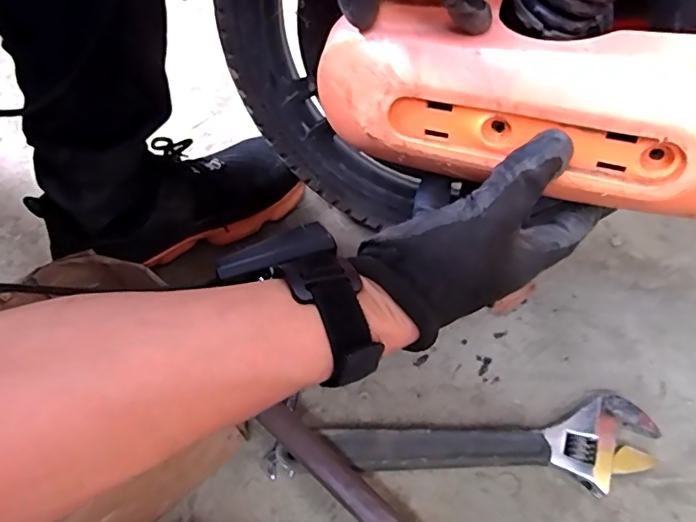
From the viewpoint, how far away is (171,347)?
0.199m

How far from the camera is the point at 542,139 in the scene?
0.868 feet

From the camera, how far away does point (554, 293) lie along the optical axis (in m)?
0.487

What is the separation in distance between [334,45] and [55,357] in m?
0.225

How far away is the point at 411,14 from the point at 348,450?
308 millimetres

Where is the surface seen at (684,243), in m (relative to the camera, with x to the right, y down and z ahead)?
(0.338, -0.017, 0.516)

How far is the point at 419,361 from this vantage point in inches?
17.84

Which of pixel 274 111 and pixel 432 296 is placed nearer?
pixel 432 296

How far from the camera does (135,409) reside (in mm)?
183

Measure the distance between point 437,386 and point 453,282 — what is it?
0.217 meters

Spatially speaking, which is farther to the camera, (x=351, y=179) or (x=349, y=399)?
(x=351, y=179)

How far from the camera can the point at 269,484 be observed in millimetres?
405

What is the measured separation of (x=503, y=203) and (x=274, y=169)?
1.060 ft

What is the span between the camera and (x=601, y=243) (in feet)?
1.718

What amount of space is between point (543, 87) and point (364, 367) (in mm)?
166

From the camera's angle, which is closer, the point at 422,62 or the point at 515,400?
the point at 422,62

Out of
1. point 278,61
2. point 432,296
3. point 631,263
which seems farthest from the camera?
point 631,263

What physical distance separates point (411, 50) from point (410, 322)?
0.145 m

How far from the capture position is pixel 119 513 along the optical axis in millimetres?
341

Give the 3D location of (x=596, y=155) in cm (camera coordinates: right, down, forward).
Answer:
(13.0, -5.5, 26.8)

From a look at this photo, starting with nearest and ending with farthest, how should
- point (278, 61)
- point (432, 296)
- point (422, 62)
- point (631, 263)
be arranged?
point (432, 296)
point (422, 62)
point (278, 61)
point (631, 263)

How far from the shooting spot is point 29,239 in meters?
0.564

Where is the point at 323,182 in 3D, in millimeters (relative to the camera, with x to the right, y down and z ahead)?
(-24, -78, 506)
